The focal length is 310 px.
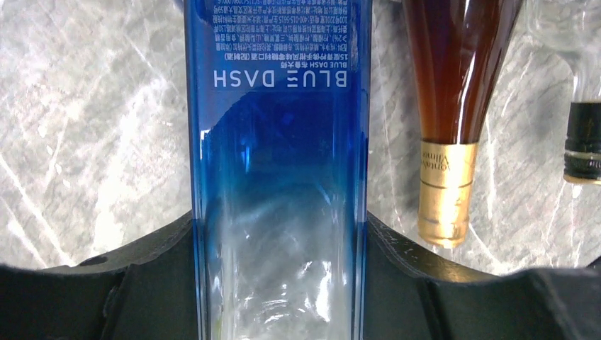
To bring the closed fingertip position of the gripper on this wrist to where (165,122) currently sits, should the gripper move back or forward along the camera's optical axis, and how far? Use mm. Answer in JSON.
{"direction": "forward", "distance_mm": 20}

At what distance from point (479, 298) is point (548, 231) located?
0.27 metres

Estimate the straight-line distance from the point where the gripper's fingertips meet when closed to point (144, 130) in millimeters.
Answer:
91

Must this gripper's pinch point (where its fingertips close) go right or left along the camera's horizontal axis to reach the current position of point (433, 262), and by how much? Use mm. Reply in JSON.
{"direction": "right", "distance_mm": 40}

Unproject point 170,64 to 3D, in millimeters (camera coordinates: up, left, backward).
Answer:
(58, 70, -164)

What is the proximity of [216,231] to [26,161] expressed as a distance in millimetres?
132

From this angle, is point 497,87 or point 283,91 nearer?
point 283,91

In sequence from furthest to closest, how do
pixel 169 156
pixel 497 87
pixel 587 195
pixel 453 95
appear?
1. pixel 587 195
2. pixel 497 87
3. pixel 169 156
4. pixel 453 95

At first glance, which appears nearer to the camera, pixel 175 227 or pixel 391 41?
pixel 175 227

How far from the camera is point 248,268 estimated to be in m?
0.10

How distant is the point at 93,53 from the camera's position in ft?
0.51

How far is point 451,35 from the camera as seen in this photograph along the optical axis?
0.469ft

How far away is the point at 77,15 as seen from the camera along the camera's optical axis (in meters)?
0.15

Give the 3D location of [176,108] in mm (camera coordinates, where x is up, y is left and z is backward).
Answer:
(35, 69, -169)

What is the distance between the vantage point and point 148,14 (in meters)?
0.16

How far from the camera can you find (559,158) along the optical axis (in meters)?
0.23

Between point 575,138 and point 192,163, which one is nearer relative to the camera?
point 192,163

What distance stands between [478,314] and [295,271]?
0.216 feet

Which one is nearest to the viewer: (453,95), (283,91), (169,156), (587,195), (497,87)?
(283,91)

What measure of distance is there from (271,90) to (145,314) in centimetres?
6.9

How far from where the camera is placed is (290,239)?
0.340ft

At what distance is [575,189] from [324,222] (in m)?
0.26

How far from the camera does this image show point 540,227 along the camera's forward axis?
243 mm

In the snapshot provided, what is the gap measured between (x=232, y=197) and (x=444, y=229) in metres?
0.13

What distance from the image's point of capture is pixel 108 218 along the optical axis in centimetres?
17.4

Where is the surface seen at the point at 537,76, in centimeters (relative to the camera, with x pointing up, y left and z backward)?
(6.7, -16.9, -21.4)

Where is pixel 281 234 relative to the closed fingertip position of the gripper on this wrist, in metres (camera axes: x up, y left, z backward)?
(-0.003, 0.000, 0.046)
